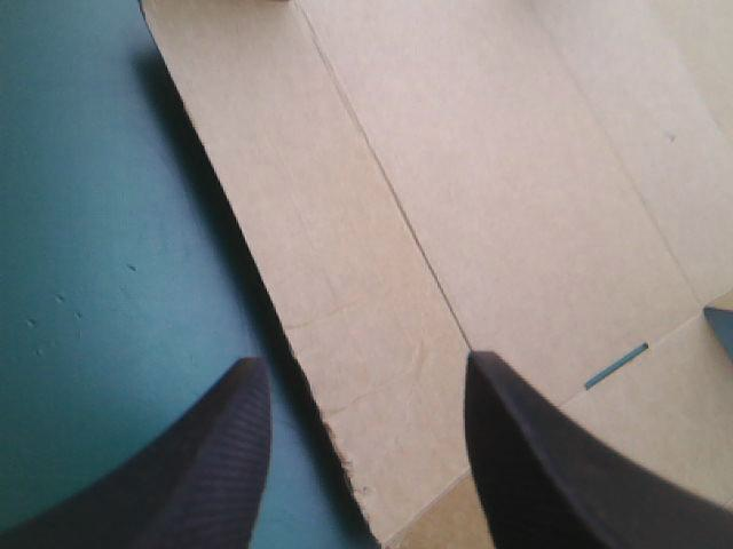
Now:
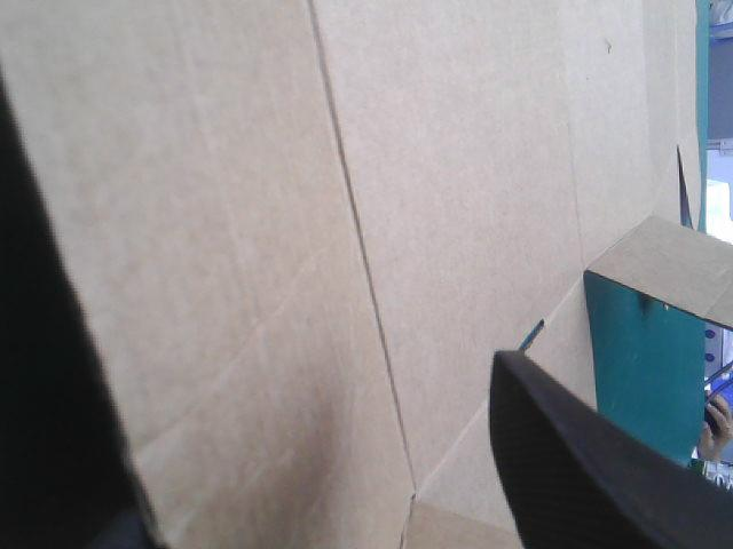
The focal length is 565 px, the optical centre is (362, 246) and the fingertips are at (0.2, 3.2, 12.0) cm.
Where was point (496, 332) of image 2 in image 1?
[582, 346]
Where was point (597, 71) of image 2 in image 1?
[663, 158]
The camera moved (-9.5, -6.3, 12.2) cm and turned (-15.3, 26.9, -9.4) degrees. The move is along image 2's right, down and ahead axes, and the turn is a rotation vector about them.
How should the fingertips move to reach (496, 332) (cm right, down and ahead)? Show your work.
Match in image 1: (582, 346)
Lens distortion: small
Corrected for the turn = (582, 346) rotated by (15.3, -26.9, 9.4) degrees = (299, 201)
Parallax in x = 299 - 496 = -197 px
Pixels from centre = 299 - 362 = -63 px
Depth = (focal length * move right - pixels from centre * move ahead) / parallax = (565 * (-9.5) - (-63) * 12.2) / (-197) = (-5367.5 - (-768.6)) / (-197) = -4598.9 / (-197) = 23.3 cm
Right of the camera = (x - centre x) * depth / focal length = (496 - 362) * 23.3 / 565 = 5.5 cm
Down from the camera = (y - centre y) * depth / focal length = (332 - 246) * 23.3 / 565 = 3.5 cm
Offset = (right, down, depth) - fingertips = (5.5, 3.5, 23.3) - (0.2, 3.2, 12.0) = (5.3, 0.3, 11.3) cm
Between the fingers? no
